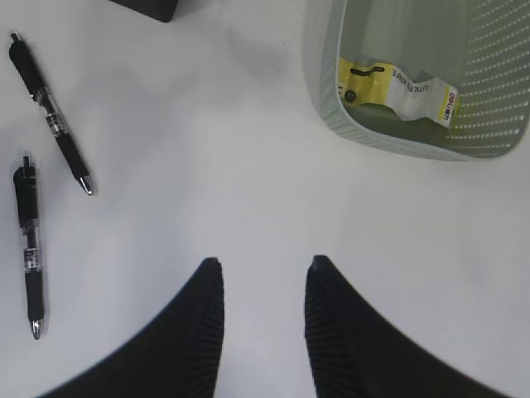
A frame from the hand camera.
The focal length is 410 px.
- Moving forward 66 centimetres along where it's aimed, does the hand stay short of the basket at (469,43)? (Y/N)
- N
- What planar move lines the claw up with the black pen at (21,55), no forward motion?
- 19.3 centimetres left; 2.9 centimetres up
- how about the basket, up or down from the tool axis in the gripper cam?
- up
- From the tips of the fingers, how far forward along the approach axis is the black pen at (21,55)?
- ~25.4 centimetres
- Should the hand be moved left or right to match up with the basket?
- right
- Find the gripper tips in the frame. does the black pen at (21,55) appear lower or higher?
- higher
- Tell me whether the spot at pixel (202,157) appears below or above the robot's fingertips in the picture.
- above
